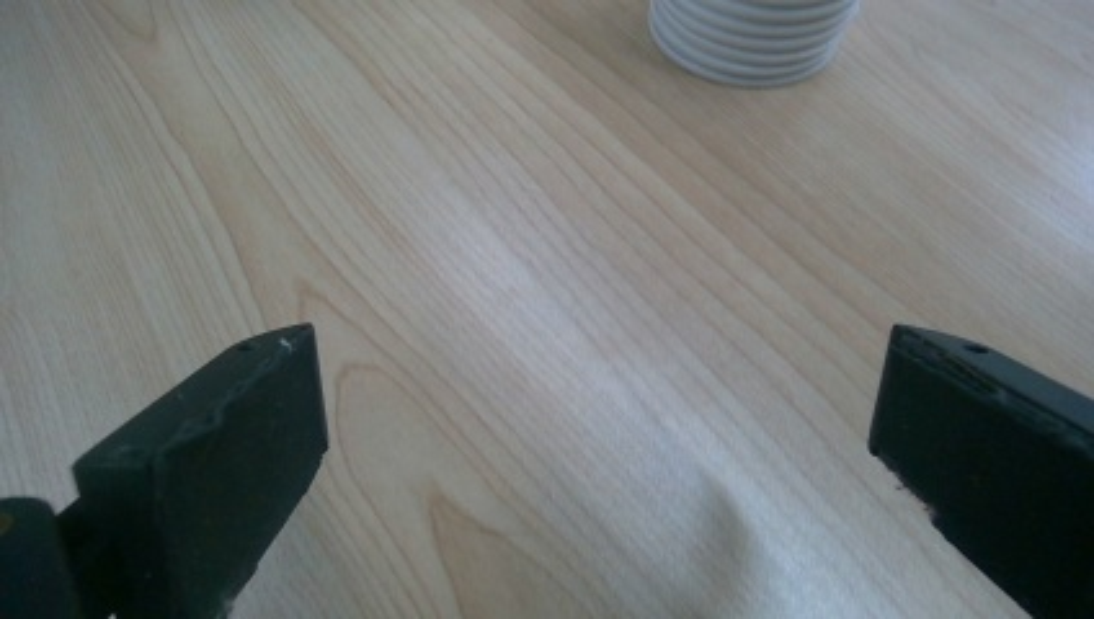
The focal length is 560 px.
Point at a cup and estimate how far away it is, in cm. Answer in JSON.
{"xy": [757, 45], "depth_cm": 18.5}
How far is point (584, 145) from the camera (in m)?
0.19
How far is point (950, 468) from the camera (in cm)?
7.5
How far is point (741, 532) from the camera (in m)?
0.13
